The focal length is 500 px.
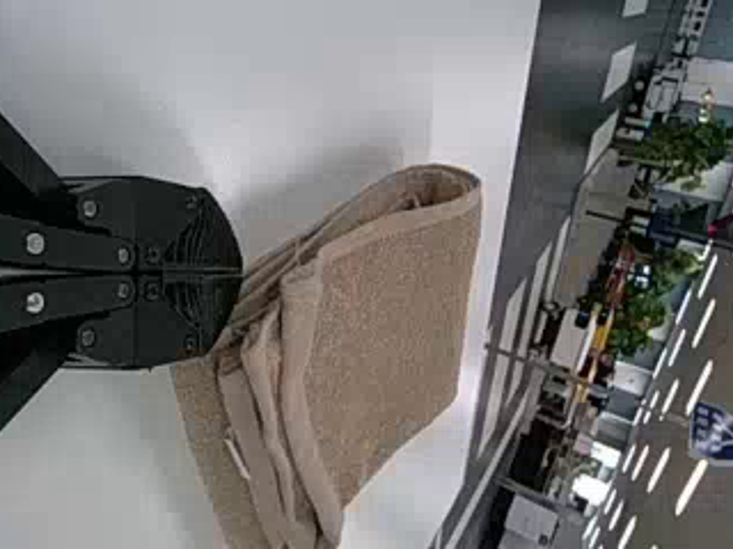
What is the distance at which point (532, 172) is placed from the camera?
4.026 metres

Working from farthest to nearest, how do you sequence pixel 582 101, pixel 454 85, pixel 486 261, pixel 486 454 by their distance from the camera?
pixel 486 454 > pixel 582 101 > pixel 486 261 > pixel 454 85

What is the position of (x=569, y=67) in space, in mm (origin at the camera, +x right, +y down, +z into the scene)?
(1724, -1763, 4060)

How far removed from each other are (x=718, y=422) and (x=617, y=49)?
4.653 meters

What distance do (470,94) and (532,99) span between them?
3436 millimetres

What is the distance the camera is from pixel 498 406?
18.845 ft

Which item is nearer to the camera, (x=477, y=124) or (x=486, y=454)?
(x=477, y=124)

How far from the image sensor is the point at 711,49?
10555 millimetres

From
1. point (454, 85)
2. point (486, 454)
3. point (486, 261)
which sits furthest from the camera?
point (486, 454)

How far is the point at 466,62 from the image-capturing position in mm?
376

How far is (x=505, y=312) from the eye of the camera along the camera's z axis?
459.2cm

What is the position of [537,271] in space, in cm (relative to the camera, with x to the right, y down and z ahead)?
(190.5, -3.9, 538.7)

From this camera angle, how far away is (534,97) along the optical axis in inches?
138.24

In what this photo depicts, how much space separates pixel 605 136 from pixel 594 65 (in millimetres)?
2406

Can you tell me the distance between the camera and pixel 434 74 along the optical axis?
34.8 centimetres

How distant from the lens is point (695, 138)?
765.9 centimetres

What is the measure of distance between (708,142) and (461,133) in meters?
9.299

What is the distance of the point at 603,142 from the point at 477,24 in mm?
7453

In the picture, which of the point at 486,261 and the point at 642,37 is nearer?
the point at 486,261

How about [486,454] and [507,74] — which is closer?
[507,74]

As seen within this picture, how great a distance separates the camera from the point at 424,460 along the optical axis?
610 millimetres

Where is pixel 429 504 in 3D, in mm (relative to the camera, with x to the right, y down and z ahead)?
(88, 316, 676)

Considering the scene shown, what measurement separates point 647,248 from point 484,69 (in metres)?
12.164
